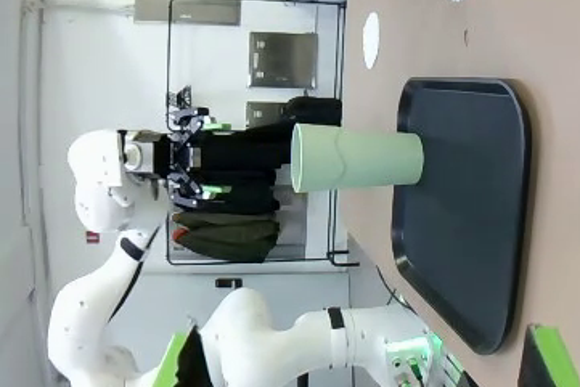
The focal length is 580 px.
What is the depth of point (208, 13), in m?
4.11
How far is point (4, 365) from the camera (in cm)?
323.9
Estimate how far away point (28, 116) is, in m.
3.66
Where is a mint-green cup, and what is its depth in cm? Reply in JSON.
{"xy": [331, 158], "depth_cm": 68.8}
